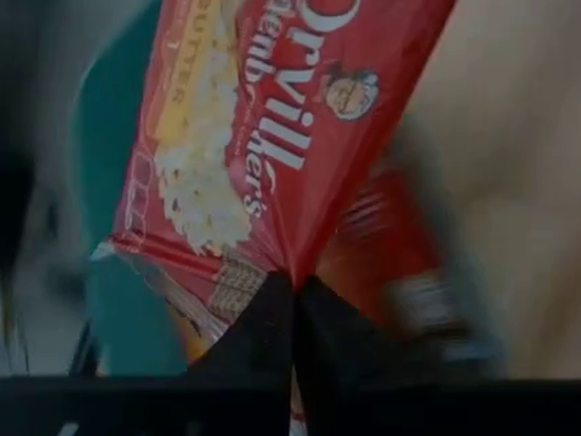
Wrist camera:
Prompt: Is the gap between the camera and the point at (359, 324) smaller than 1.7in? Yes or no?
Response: no

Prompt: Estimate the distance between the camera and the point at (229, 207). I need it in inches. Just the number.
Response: 4.6

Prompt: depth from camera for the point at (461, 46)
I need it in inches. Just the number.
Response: 10.3

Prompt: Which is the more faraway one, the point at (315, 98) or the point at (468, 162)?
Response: point at (468, 162)

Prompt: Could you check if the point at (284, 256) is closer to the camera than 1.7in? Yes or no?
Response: no

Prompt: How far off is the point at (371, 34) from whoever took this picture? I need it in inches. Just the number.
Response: 3.7

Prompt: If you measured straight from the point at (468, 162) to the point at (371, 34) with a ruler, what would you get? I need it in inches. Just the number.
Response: 7.0

